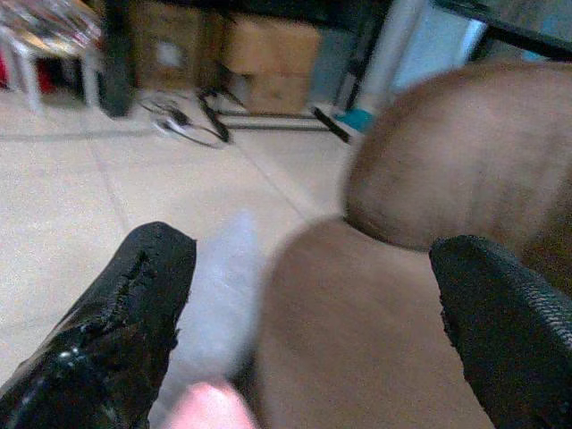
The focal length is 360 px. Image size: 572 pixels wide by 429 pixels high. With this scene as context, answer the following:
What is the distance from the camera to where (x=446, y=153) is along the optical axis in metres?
0.550

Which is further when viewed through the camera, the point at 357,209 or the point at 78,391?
the point at 357,209

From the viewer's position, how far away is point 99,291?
65 mm

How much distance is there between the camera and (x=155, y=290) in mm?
71

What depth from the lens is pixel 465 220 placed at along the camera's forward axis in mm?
601

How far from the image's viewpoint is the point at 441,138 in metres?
0.544

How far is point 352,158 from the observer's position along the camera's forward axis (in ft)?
1.967

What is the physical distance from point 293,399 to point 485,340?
0.351 m

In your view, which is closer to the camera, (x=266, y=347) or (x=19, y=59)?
(x=266, y=347)

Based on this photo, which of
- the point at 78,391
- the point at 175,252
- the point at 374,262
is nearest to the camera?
the point at 78,391

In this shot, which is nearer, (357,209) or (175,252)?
(175,252)

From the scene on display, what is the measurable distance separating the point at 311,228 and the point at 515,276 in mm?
544

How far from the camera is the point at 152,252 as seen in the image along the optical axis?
0.078 metres

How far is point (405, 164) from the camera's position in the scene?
552 mm

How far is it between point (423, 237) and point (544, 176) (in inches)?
7.92

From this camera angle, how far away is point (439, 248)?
0.101m

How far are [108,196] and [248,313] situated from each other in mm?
841

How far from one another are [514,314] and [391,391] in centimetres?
36.0

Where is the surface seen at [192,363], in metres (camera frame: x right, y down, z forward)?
(-0.108, 0.170, 0.411)

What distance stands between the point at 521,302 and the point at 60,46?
155.9 centimetres

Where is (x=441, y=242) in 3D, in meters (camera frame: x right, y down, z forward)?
(0.043, 0.008, 0.102)

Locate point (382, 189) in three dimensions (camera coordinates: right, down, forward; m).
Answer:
(0.146, -0.037, 0.570)

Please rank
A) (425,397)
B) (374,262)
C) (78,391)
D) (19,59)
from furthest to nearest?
(19,59)
(374,262)
(425,397)
(78,391)
